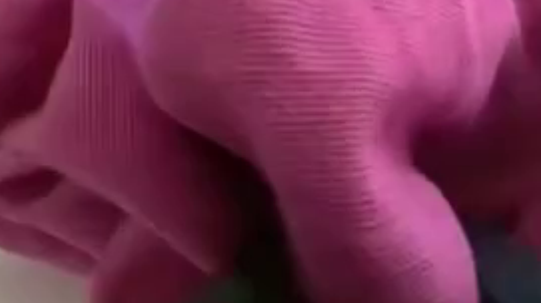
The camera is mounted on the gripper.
The point at <142, 84> lies at roughly 8.6 centimetres from the camera.
In this image, the depth of the point at <372, 38> is roughly 7.3 centimetres.
The distance from the camera to the point at <242, 36> is 6.9 centimetres.
